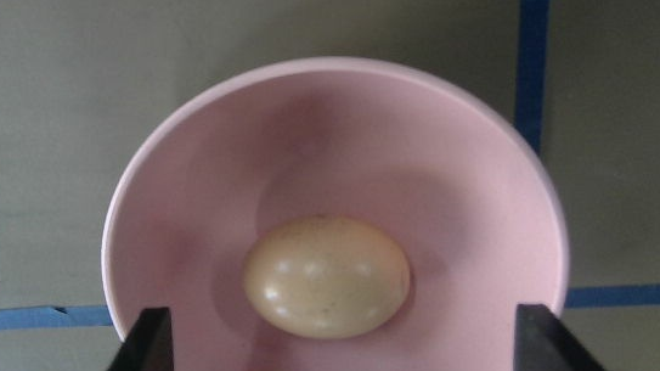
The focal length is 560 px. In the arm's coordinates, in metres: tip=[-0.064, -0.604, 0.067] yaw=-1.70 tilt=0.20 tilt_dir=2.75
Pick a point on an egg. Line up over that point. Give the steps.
Egg: at (326, 276)
Going straight down, the gripper lands at: (337, 262)
Offset right in the image ≈ -0.003 m
Offset up in the image ≈ -0.004 m
Image right, in the arm's axes = (cos(yaw), sin(yaw)) = (cos(-1.70), sin(-1.70)) = (-0.129, -0.992)
Image up, in the arm's axes = (-sin(yaw), cos(yaw)) = (0.992, -0.129)
Move = offset right * image right + offset up * image up = -0.003 * (-0.129, -0.992) + (-0.004) * (0.992, -0.129) = (-0.004, 0.003) m
Goal = tip + move = (-0.064, -0.604) + (-0.004, 0.003) = (-0.068, -0.601) m
Length of the move = sqrt((-0.004)^2 + 0.003^2) = 0.005 m
Lined up before moving (within 0.02 m)? 0.005 < 0.02, so yes
